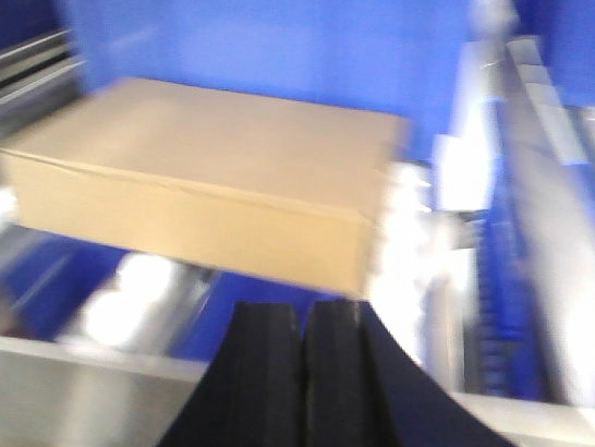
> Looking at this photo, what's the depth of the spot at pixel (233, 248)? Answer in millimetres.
approximately 312 millimetres
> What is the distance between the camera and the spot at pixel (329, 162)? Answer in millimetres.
approximately 320 millimetres
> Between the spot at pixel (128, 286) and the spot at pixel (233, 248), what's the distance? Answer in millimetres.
approximately 90 millimetres
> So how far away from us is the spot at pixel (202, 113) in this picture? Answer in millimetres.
approximately 375 millimetres
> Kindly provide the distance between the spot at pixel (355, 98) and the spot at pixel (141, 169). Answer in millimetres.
approximately 179 millimetres
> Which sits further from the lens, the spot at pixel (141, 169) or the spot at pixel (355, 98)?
the spot at pixel (355, 98)
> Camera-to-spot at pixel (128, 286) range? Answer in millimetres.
approximately 355 millimetres
